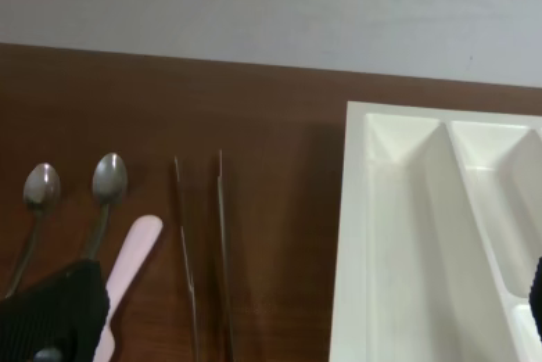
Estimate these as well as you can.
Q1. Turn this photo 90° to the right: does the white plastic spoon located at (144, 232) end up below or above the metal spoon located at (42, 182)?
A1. below

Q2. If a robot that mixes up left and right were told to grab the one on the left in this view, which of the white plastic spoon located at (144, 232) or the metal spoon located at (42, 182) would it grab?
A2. the white plastic spoon

